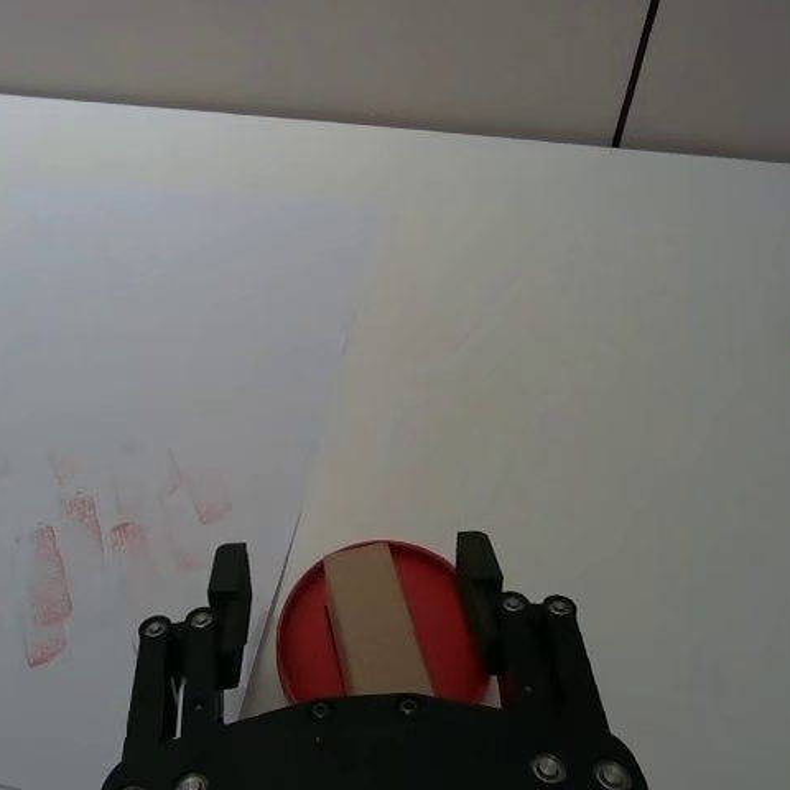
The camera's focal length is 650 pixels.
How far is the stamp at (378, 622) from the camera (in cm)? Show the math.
Actual size ≈ 1.9 cm
Endpoints: (332, 633), (411, 615)
Size in pixels = √((411 − 332)² + (633 − 615)²) = 81 px
Distance from the camera = focal length × actual size / size in pixels = 650 × 1.9 / 81 = 15.2 cm
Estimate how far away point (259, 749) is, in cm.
10.6
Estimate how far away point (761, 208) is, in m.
0.36
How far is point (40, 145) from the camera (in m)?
0.43
